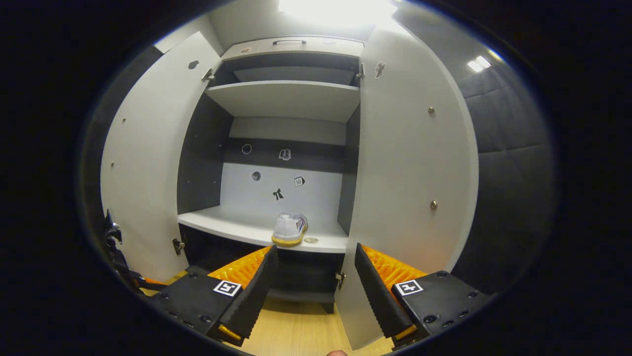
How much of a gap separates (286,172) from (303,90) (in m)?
0.342

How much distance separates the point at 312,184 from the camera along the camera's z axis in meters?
0.599

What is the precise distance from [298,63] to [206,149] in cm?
46.5

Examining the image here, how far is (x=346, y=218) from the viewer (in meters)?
0.455

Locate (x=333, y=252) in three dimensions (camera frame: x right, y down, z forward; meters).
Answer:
(0.035, 0.174, 0.313)

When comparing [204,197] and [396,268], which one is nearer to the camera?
[396,268]

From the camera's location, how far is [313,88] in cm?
36.7

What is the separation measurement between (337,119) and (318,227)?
0.455 m

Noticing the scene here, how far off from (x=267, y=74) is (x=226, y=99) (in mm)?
201

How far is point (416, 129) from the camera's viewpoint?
0.139 metres

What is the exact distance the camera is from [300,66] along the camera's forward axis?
417 millimetres

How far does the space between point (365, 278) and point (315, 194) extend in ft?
1.655

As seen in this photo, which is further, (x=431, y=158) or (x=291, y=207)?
(x=291, y=207)

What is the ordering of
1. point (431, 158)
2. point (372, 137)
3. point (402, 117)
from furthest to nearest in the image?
point (372, 137) > point (402, 117) > point (431, 158)

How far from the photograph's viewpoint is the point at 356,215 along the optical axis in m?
0.302

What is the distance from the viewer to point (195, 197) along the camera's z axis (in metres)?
0.407

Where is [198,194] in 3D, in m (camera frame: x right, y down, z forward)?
(-0.403, 0.046, 0.421)

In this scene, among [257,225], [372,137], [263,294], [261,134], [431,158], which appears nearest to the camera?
[263,294]

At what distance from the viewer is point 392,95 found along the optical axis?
18.5 cm

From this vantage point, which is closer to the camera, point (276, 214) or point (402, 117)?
point (402, 117)

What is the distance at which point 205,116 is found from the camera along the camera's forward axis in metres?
0.381

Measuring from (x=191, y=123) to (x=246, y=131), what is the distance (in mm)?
278

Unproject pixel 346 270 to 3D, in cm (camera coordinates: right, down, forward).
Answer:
(6.2, 21.4, 28.6)
